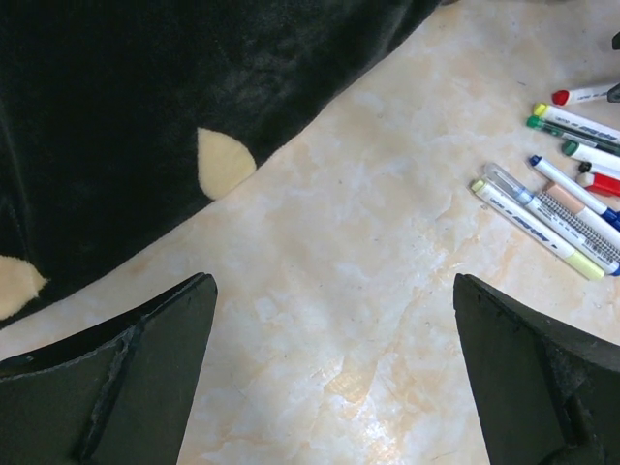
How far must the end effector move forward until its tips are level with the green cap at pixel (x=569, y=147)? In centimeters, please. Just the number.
19.0
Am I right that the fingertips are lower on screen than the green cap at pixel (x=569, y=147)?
yes
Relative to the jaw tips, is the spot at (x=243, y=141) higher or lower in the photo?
higher
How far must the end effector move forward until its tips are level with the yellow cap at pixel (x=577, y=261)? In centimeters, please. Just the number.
10.9
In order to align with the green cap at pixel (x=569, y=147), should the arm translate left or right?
right
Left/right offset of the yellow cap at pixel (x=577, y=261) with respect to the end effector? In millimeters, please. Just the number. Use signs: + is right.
190
